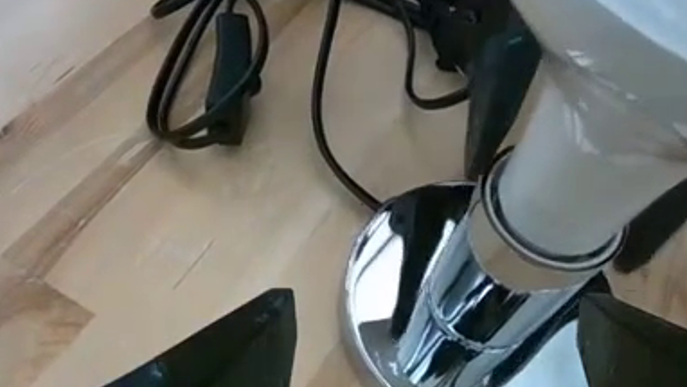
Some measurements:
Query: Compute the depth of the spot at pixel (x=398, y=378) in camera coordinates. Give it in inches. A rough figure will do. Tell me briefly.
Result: About 7 in from the camera.
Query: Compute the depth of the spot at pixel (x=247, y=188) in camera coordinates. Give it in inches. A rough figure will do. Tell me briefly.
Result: About 9 in from the camera.
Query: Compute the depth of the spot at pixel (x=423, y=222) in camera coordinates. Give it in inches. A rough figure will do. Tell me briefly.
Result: About 9 in from the camera.
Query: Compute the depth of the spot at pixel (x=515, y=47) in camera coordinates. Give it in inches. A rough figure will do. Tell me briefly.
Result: About 6 in from the camera.
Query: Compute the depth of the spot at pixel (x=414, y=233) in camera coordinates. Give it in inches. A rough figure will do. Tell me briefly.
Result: About 9 in from the camera.
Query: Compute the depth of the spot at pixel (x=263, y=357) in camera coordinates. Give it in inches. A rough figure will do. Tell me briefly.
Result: About 3 in from the camera.
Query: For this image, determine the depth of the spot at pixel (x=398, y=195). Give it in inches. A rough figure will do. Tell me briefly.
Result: Around 9 in.
